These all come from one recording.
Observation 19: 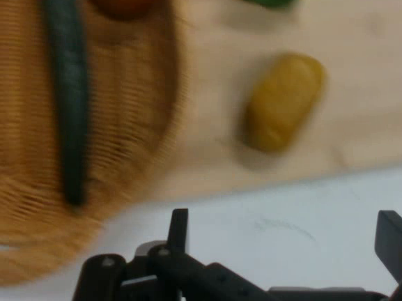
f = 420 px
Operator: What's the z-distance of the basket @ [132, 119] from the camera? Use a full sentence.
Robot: In this image, the depth of the basket @ [132, 119] is roughly 392 millimeters.
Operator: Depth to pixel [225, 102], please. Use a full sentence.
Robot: The camera is separated from pixel [225, 102] by 398 millimeters.
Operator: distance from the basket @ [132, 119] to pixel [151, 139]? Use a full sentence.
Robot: The Euclidean distance from the basket @ [132, 119] to pixel [151, 139] measures 26 millimeters.
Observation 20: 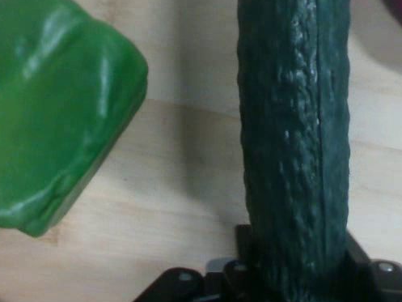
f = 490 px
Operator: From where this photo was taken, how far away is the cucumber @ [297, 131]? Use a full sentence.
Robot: The cucumber @ [297, 131] sits 136 millimeters from the camera.
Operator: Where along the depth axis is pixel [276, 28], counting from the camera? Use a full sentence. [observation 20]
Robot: Pixel [276, 28] sits 135 millimeters from the camera.
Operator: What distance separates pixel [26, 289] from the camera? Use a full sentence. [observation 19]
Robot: The distance from the camera to pixel [26, 289] is 374 millimeters.
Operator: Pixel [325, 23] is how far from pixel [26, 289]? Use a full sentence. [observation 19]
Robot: Taking depth into account, pixel [26, 289] and pixel [325, 23] are 367 millimeters apart.
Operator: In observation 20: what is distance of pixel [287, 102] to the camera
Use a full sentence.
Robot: Pixel [287, 102] lies at roughly 136 millimeters from the camera.
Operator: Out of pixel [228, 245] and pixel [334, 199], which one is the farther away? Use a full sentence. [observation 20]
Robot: Between pixel [334, 199] and pixel [228, 245], the one that lies farther from the camera is pixel [228, 245].
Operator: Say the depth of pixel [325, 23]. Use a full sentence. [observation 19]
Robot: Pixel [325, 23] appears at a camera distance of 410 millimeters.
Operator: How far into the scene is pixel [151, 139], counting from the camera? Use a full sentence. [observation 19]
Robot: Seen from the camera, pixel [151, 139] lies at a depth of 385 millimeters.
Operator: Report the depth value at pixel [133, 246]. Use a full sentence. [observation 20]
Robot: The camera is separated from pixel [133, 246] by 229 millimeters.
